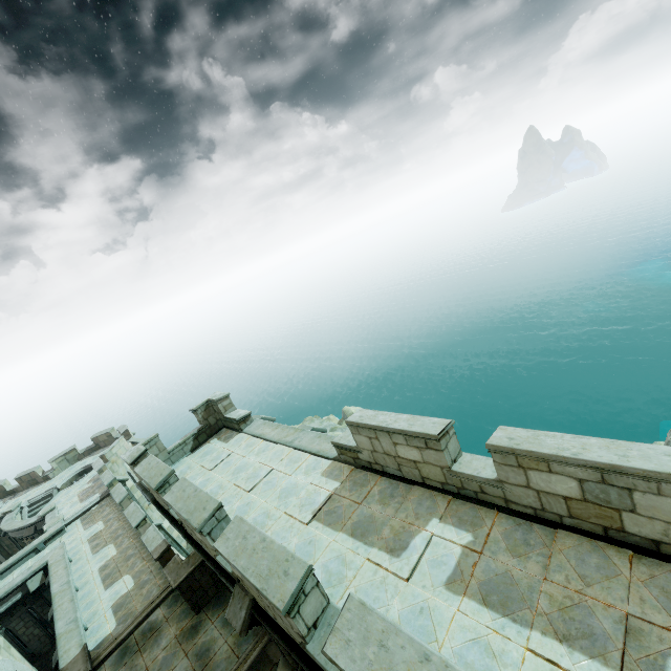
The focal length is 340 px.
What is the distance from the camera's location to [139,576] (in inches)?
593

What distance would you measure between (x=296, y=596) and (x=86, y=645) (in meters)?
13.8

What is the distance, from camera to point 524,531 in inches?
210

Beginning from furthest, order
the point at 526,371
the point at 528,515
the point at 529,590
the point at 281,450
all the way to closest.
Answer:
the point at 526,371 > the point at 281,450 > the point at 528,515 > the point at 529,590

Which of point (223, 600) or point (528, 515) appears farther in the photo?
point (223, 600)

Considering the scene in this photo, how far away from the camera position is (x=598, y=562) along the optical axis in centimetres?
454

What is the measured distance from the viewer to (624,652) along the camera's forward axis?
371 centimetres

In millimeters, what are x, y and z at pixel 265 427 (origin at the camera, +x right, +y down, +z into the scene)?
(-2539, 3341, 12219)

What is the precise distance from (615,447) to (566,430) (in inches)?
2238

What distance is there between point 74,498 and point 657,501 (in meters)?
32.6

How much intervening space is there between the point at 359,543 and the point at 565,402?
59.3 m

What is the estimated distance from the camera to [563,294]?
75.8 metres

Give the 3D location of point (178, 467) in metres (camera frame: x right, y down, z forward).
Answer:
(-5.69, 4.78, 12.19)

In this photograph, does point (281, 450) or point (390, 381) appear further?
point (390, 381)

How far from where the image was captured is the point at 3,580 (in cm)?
1922

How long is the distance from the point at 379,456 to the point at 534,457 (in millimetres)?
3392

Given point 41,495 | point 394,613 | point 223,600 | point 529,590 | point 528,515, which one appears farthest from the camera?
point 41,495

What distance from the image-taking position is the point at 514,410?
51906 millimetres

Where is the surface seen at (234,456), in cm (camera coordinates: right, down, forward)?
(-341, 409, 1132)

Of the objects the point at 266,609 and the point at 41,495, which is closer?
the point at 266,609

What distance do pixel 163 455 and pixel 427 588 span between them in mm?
10538

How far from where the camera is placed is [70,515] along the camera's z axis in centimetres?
2233

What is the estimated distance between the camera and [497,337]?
77938mm
